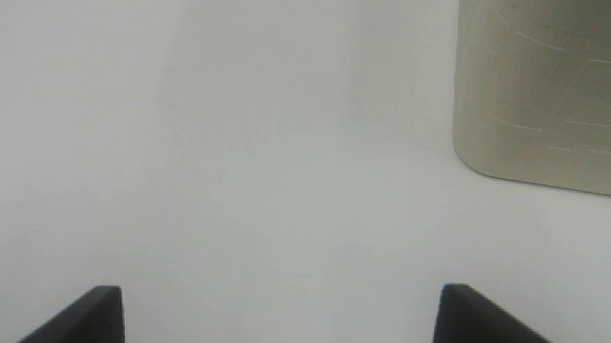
[request] How far vertically does the beige container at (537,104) sit from the gripper's forward line, in the gripper's own frame, in meters?
[reply] That's 0.004 meters up, gripper frame.
[request] How far in front of the tool tip does the beige container sit along the approach axis, ignoring sideways offset, in meters?
[reply] 0.207 meters from the fingertips.
[request] In this wrist-cam shot, is the beige container on the left or the right side of the fingers?
[reply] Easy: right.
